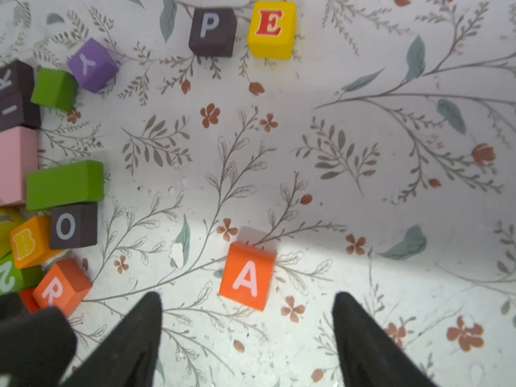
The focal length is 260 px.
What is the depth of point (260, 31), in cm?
17.3
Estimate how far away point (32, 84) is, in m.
0.24
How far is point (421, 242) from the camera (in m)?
0.15
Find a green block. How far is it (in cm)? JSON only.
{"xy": [67, 184], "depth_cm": 19.8}
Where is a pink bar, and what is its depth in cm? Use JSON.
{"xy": [14, 142], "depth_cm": 21.7}
